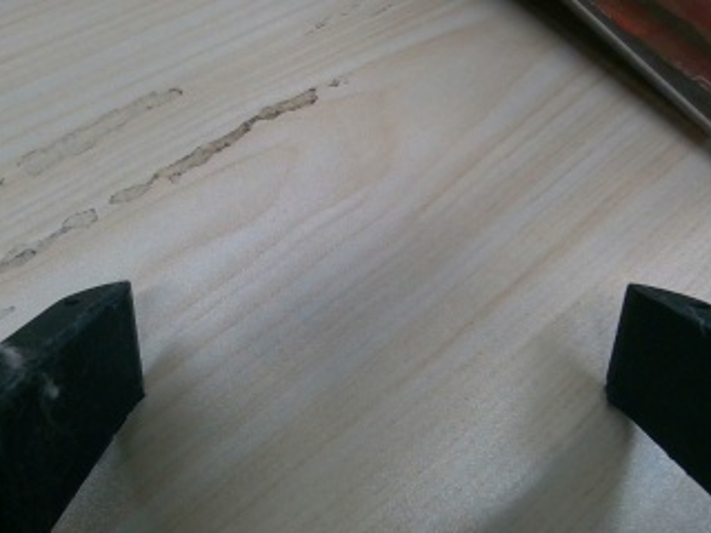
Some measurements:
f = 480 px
Operator: Can you tell how far the point at (556, 249) is from the camera, in centimeters? A rough figure will do.
Robot: 11
Operator: Measure how far the point at (216, 325) and the point at (556, 249) are from each other. Report lengths in centimeters. A rough figure will do.
Robot: 8
Operator: How far is it from the point at (232, 431) over to the point at (709, 374), in centimeters? A rough figure will do.
Robot: 8
